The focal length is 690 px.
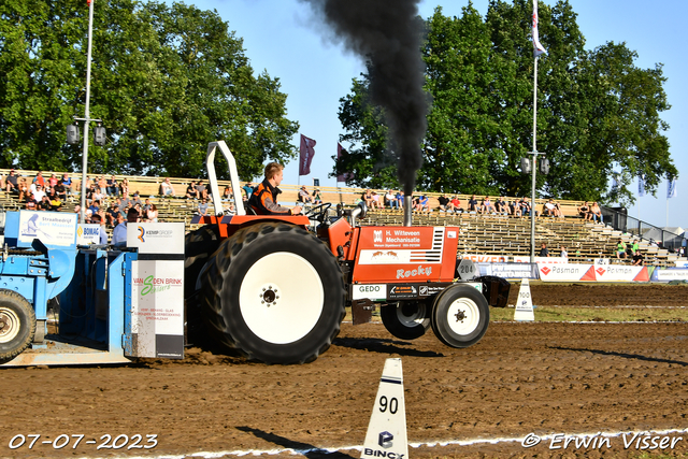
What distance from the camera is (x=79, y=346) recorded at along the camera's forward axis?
658cm

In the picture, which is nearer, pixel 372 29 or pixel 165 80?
pixel 372 29

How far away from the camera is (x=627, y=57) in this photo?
47.7 m

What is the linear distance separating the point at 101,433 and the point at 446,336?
4.14m

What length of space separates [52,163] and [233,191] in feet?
85.2

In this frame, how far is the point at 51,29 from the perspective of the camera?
97.5ft

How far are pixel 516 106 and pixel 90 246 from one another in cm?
3450

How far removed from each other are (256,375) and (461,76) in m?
32.6

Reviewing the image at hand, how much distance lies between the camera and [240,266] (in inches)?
247

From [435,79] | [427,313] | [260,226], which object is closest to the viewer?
[260,226]

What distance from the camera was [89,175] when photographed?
966 inches

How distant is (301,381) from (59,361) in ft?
7.22

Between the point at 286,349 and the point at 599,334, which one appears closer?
the point at 286,349

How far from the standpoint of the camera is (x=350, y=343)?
29.1ft

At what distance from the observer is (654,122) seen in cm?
4750

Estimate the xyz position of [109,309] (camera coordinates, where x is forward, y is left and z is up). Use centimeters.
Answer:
(631, 216, -73)

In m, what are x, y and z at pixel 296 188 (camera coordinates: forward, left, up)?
(28.59, 1.99, 1.70)

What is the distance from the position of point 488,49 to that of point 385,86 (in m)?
30.4

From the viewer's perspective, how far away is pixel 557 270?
26188 mm

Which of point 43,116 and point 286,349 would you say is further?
point 43,116

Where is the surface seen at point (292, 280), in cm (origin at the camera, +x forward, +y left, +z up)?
(661, 49, -49)

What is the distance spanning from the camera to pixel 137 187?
26.7 meters

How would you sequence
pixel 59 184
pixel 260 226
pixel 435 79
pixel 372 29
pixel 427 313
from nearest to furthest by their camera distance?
pixel 260 226
pixel 427 313
pixel 372 29
pixel 59 184
pixel 435 79
